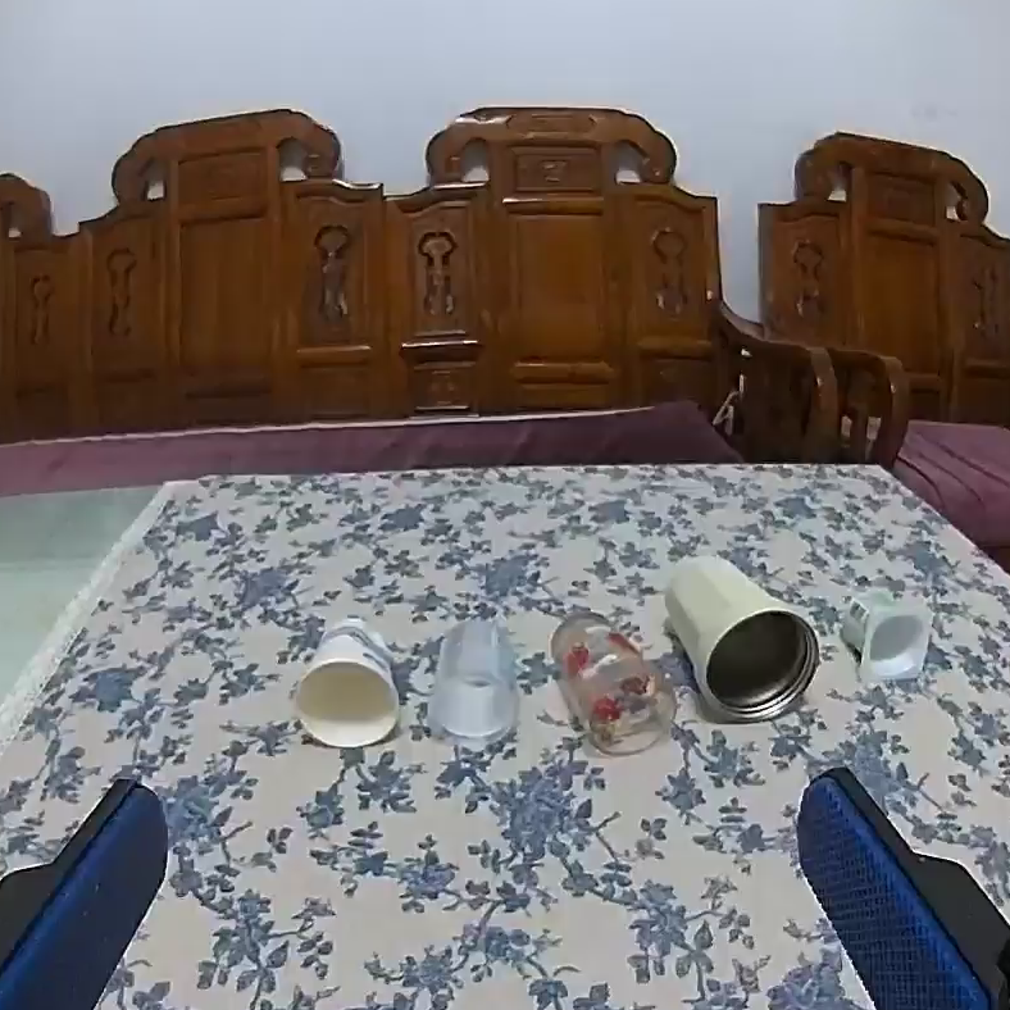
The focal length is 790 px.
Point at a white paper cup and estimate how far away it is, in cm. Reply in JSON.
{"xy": [349, 686], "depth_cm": 52.3}
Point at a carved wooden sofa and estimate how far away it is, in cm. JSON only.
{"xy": [295, 305], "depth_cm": 157.0}
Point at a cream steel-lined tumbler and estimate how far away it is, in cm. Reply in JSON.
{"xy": [744, 638], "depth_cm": 56.4}
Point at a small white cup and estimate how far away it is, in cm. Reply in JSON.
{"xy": [887, 638], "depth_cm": 57.7}
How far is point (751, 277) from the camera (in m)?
1.620
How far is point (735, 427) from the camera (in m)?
1.456
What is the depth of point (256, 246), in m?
1.536
